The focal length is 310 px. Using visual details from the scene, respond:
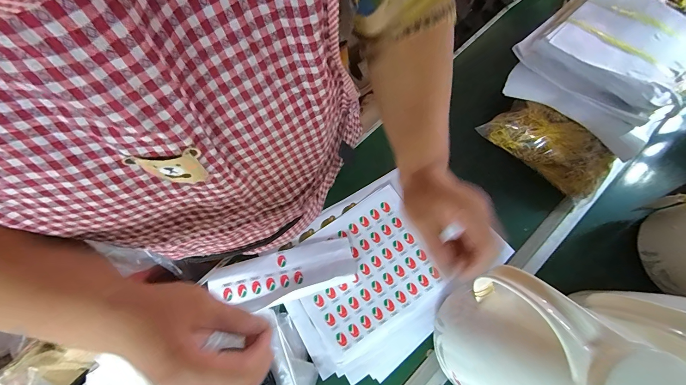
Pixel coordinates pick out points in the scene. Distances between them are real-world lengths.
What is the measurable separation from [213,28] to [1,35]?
86mm

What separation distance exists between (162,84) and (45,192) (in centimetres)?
11.6

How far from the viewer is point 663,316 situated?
0.286 metres

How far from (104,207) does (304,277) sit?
312 mm

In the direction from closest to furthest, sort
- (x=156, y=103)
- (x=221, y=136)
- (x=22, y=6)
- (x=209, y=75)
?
(x=22, y=6)
(x=156, y=103)
(x=209, y=75)
(x=221, y=136)

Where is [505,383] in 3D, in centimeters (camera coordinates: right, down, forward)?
(16.9, 19.9, 32.0)

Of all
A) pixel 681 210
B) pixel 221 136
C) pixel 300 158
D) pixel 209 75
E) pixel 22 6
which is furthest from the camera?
pixel 681 210

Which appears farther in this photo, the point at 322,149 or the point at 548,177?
the point at 548,177

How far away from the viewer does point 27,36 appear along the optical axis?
119 millimetres

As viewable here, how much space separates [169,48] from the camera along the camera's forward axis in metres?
0.160

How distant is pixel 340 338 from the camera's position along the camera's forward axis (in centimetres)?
46.6

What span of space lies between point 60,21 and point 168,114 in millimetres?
59

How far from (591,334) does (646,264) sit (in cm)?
35.2

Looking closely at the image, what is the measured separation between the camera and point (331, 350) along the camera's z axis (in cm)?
46.4

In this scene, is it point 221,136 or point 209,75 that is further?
point 221,136

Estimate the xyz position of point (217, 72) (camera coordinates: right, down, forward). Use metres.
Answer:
(-0.077, -0.074, 0.188)

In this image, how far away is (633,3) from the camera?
54.0 centimetres

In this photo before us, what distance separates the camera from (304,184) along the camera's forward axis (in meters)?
0.335

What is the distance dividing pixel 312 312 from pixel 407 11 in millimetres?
422

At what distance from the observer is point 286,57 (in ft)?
0.674

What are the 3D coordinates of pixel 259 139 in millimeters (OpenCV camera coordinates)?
(-64, -41, 235)

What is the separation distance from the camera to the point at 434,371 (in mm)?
449

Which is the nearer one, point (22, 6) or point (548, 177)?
point (22, 6)
